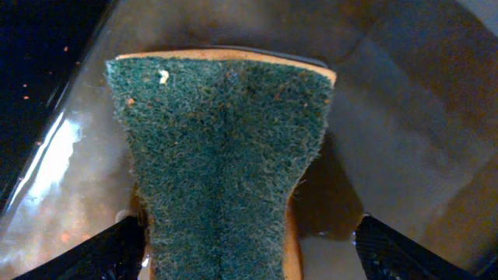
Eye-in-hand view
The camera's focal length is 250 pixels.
**Measure the gap from the fingertips to the sponge at (x=220, y=112). A rough figure will do. Reply in plain English.**
The distance separating the sponge at (x=220, y=112) from the fingertips is 5 cm.

